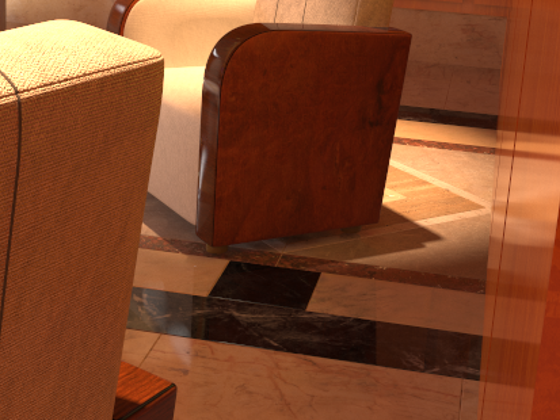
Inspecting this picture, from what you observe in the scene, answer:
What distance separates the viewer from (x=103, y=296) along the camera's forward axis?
3.44 ft

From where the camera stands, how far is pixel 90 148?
948 mm

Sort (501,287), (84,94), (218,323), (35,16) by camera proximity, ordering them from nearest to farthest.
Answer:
1. (84,94)
2. (501,287)
3. (218,323)
4. (35,16)

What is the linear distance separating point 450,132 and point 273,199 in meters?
1.48

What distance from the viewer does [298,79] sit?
119 inches

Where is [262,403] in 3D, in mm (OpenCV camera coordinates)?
(-36, 381, 2402)

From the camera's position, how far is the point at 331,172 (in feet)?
10.4

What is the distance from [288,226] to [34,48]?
226cm

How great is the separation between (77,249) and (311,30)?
2.09 m

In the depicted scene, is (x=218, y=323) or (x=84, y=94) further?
(x=218, y=323)

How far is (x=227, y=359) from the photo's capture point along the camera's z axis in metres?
2.57

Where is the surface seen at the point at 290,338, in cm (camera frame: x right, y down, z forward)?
(2, 28, 269)

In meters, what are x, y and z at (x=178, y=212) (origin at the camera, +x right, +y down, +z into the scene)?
(-0.27, 0.00, 3.22)

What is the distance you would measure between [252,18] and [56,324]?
270 cm

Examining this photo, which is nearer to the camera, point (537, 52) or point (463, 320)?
point (537, 52)

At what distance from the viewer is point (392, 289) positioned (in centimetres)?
299

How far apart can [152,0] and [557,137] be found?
9.66 feet

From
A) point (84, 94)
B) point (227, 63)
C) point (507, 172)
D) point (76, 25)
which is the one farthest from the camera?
point (227, 63)

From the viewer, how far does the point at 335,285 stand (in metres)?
2.99

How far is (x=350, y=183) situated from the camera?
3219mm

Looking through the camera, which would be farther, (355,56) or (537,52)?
(355,56)

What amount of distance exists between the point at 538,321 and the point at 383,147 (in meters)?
2.67

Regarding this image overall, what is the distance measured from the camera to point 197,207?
3.11 metres
